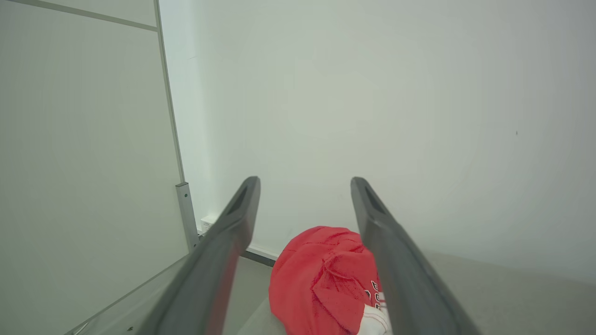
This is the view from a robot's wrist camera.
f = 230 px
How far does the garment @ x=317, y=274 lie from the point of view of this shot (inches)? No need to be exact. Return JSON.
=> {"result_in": 13}
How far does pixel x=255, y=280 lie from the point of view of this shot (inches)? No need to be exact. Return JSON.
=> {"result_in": 32}
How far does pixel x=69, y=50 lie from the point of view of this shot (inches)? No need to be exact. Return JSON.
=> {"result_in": 20}
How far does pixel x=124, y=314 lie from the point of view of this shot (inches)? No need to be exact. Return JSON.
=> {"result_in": 28}
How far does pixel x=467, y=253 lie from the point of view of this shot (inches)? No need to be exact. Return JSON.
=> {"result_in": 22}
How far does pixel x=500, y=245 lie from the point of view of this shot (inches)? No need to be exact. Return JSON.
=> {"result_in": 21}
